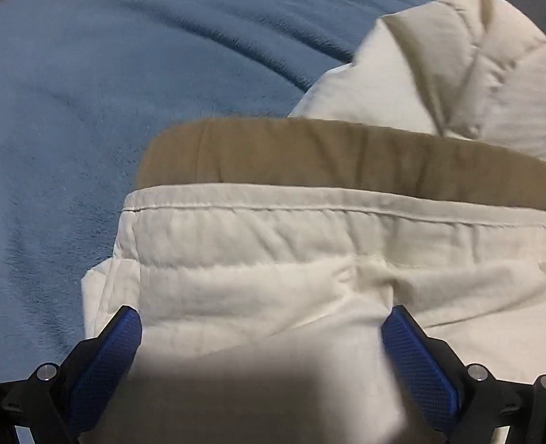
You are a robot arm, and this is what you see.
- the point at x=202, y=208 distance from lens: 100 millimeters
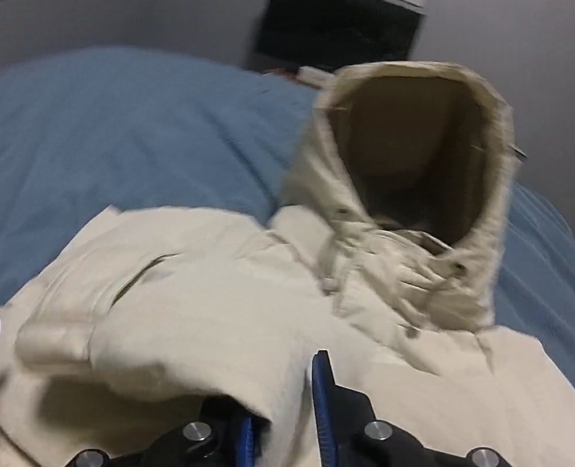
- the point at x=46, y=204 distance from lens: 353 millimeters
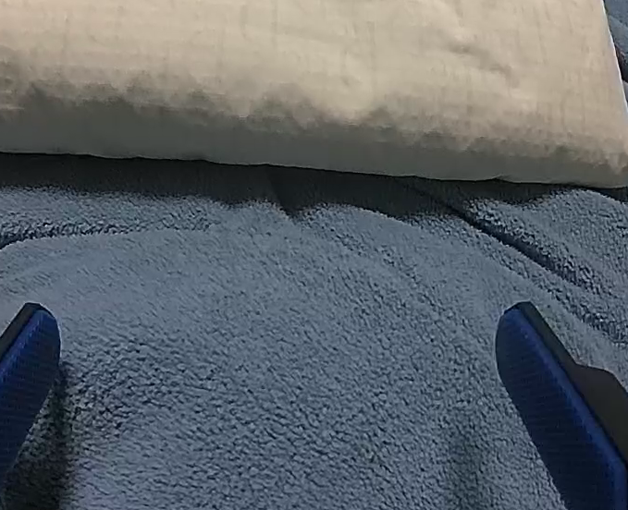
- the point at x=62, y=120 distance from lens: 182 millimeters
